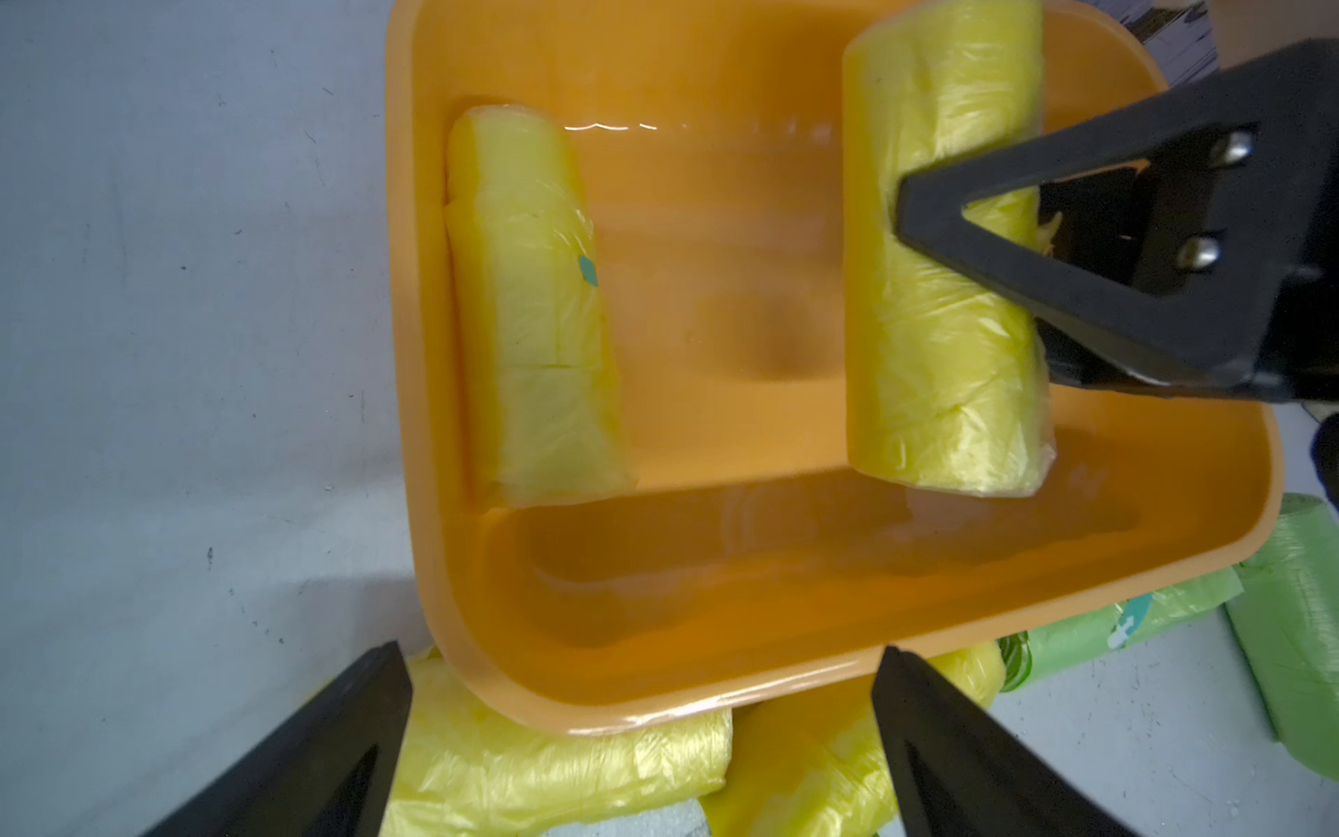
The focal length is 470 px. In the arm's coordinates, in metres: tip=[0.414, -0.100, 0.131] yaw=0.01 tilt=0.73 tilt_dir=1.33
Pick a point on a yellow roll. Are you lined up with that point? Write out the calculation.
Yellow roll: at (537, 353)
Where the gripper would land if lowered straight down: (607, 604)
Offset right in the image ≈ -0.031 m
Offset up in the image ≈ 0.081 m
Image right, in the arm's axes = (cos(yaw), sin(yaw)) = (cos(0.01), sin(0.01)) = (1.000, 0.010)
Image up, in the arm's axes = (-sin(yaw), cos(yaw)) = (-0.010, 1.000)
Move = offset right × image right + offset up × image up = -0.031 × (1.000, 0.010) + 0.081 × (-0.010, 1.000) = (-0.032, 0.081) m
New position = tip + move = (0.414, -0.100) + (-0.032, 0.081) = (0.382, -0.019) m
Length of the move = √((-0.032)² + 0.081²) = 0.087 m
Lined up (within 0.02 m)? 0.087 ≥ 0.02, so no
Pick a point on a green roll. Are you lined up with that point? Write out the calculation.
Green roll: at (1048, 649)
Where the gripper would land if lowered straight down: (607, 604)
Offset right in the image ≈ 0.174 m
Offset up in the image ≈ -0.017 m
Image right, in the arm's axes = (cos(yaw), sin(yaw)) = (cos(0.01), sin(0.01)) = (1.000, 0.010)
Image up, in the arm's axes = (-sin(yaw), cos(yaw)) = (-0.010, 1.000)
Move = offset right × image right + offset up × image up = 0.174 × (1.000, 0.010) + (-0.017) × (-0.010, 1.000) = (0.174, -0.015) m
New position = tip + move = (0.414, -0.100) + (0.174, -0.015) = (0.588, -0.115) m
Length of the move = √(0.174² + (-0.015)²) = 0.175 m
Lined up (within 0.02 m)? 0.175 ≥ 0.02, so no
